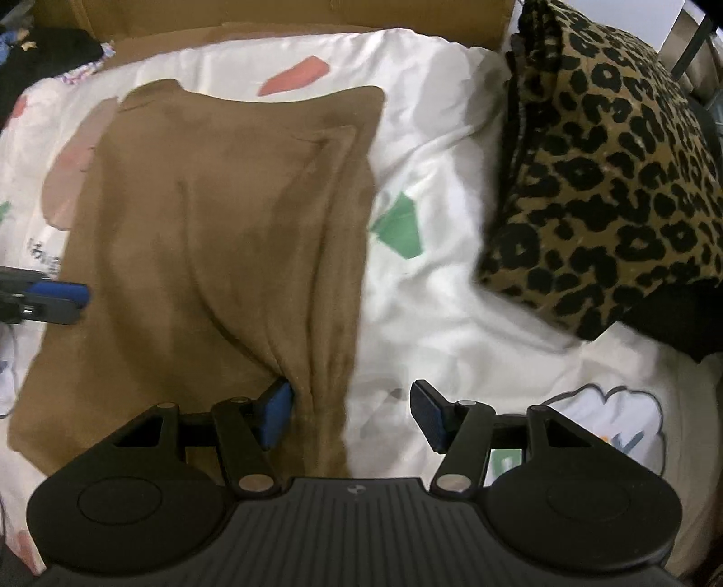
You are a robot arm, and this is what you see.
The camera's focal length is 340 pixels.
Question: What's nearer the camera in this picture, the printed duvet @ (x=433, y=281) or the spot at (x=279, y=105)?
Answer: printed duvet @ (x=433, y=281)

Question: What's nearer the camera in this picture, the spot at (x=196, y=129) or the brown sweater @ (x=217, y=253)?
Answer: brown sweater @ (x=217, y=253)

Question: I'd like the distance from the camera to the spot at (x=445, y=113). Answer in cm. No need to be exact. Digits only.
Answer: 25

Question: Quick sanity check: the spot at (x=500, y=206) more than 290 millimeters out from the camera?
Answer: No.

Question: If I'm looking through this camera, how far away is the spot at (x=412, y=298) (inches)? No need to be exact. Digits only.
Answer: 8

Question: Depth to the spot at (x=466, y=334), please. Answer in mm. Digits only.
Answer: 186

